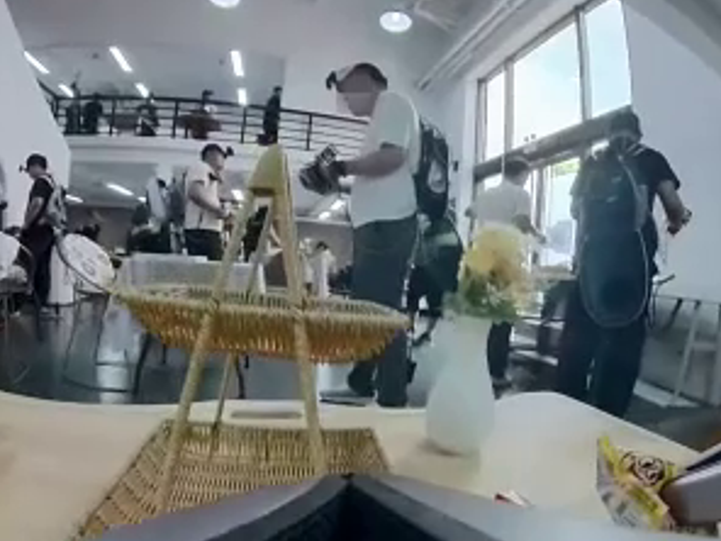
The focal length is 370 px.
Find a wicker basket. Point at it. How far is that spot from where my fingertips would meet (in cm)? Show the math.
Where the fingertips would meet: pixel (365, 470), depth ≈ 11.0 cm
Wicker basket: pixel (252, 325), depth ≈ 22.8 cm
Ahead = object depth − fingertip depth = 22.8 − 11.0 = 11.8 cm
Right of the fingertips ≈ -6.4 cm
Down from the fingertips ≈ -3.8 cm
Distance = √(ahead² + right² + down²) = √(11.8² + (-6.4)² + (-3.8)²) = 14.0 cm
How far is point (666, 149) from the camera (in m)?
2.481
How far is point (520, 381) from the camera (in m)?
2.486
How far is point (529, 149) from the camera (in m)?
4.595
